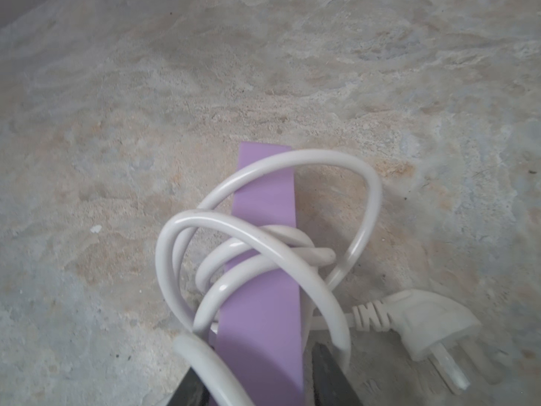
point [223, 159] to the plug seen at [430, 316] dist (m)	0.18
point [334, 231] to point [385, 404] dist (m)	0.09
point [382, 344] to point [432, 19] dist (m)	0.30
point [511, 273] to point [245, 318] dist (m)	0.17
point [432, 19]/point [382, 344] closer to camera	point [382, 344]
